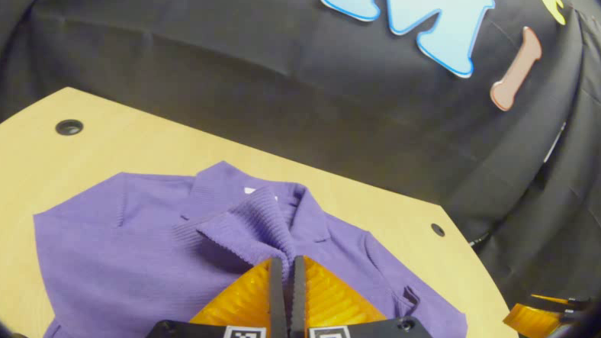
From the camera's viewpoint, the closer of point (158, 121) and the jacket at (143, 255) is the jacket at (143, 255).
From the camera's viewpoint, the closer of point (263, 92) and point (181, 223) is point (181, 223).
From the camera's viewpoint, the closer of point (422, 156) and point (426, 58) is point (426, 58).
The real-world distance between the jacket at (143, 255) and point (124, 20) is approximately 0.518 m.
As the crow flies, point (158, 121) to point (263, 92) is 0.237 m.
The depth of point (448, 259) is 0.424 m.
Point (124, 20) has a depth from the camera of 0.318 m.
